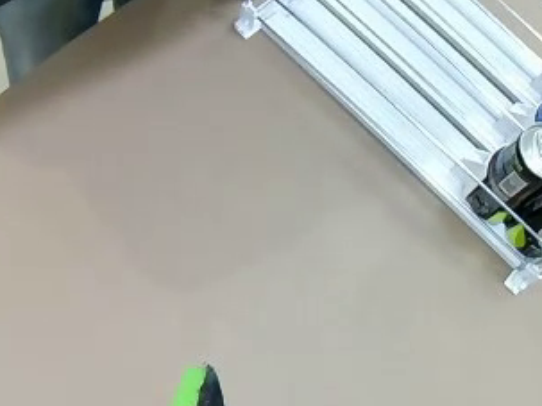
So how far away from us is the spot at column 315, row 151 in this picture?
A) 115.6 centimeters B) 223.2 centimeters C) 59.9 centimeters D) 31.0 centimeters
C
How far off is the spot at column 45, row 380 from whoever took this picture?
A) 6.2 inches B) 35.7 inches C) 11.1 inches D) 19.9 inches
D
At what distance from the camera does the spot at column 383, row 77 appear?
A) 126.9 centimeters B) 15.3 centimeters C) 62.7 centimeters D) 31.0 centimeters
C
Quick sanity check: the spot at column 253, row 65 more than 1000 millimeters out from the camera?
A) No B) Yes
A
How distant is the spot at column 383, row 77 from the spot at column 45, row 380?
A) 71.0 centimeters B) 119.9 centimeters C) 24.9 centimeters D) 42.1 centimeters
D
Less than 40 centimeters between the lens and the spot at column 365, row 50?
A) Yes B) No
B
